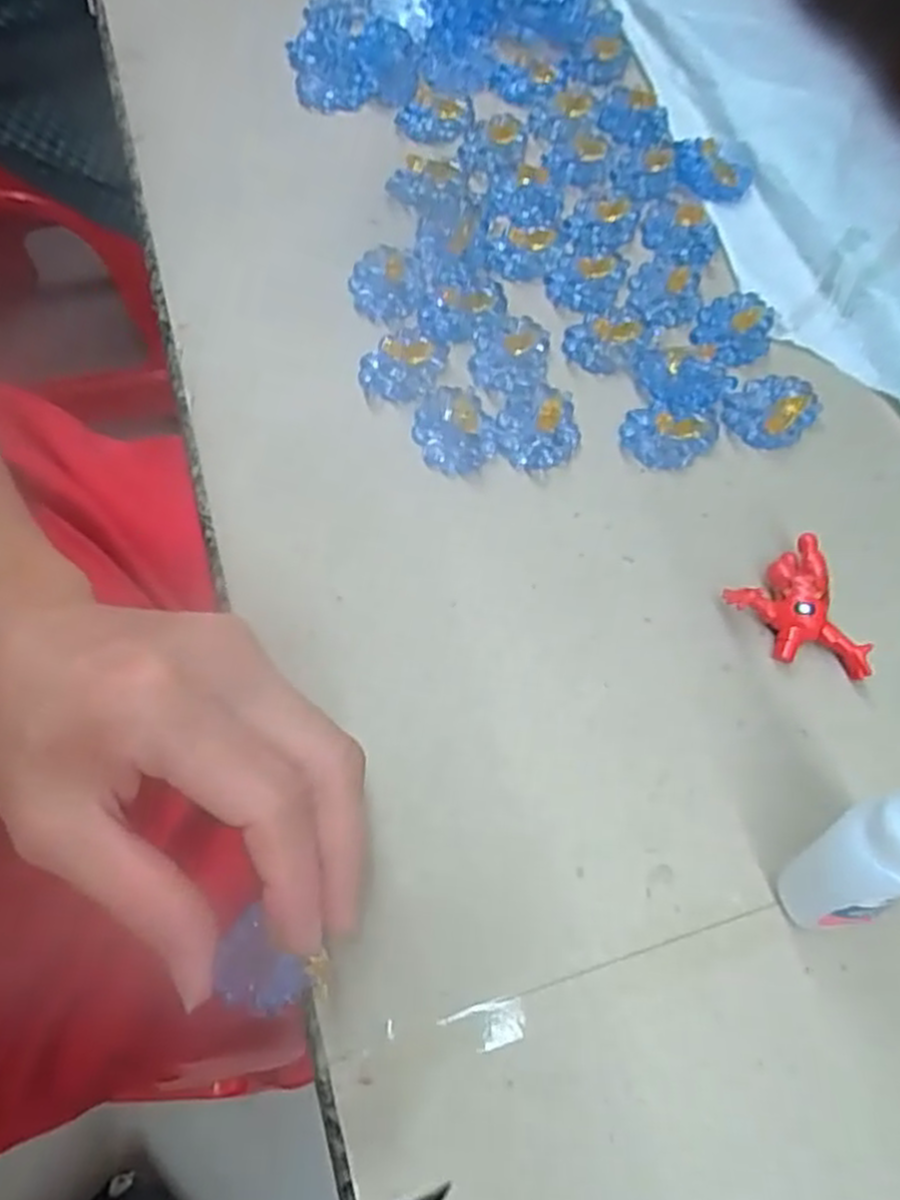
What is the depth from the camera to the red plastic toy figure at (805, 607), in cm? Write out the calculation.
Edge pixels: (774, 559), (862, 681)
Real size across the view: about 5.0 cm
Size in the image = sqrt((862 - 774)^2 + (681 - 559)^2) = 150 px
Focal length: about 780 px
Distance = focal length * real size / size in the image = 780 * 5.0 / 150 = 26.0 cm
